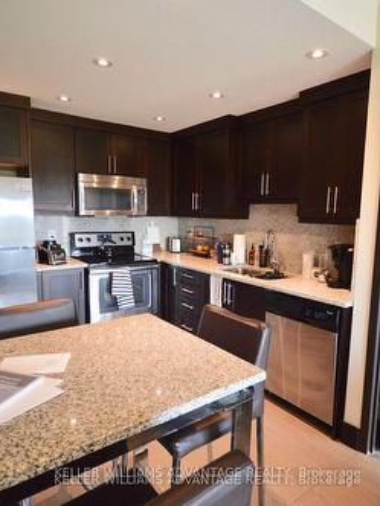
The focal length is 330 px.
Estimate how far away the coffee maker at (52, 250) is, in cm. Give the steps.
Endpoints: (37, 252), (66, 252)
Physical span ≈ 27.9 cm
Span in the image = 66 - 37 = 29 px
Distance = focal length · physical span / span in the image = 330 · 27.9 / 29 = 317.5 cm
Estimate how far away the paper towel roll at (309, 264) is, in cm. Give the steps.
Endpoints: (308, 251), (308, 278)
Physical span ≈ 22.7 cm
Span in the image = 278 - 251 = 27 px
Distance = focal length · physical span / span in the image = 330 · 22.7 / 27 = 277.4 cm
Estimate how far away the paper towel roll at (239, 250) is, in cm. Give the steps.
Endpoints: (240, 233), (238, 266)
Physical span ≈ 33.3 cm
Span in the image = √((240 - 238)² + (266 - 233)²) = 33 px
Distance = focal length · physical span / span in the image = 330 · 33.3 / 33 = 333.0 cm
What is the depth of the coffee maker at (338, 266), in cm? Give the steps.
Endpoints: (341, 243), (338, 288)
Physical span ≈ 32.6 cm
Span in the image = √((341 - 338)² + (288 - 243)²) = 45 px
Distance = focal length · physical span / span in the image = 330 · 32.6 / 45 = 239.1 cm
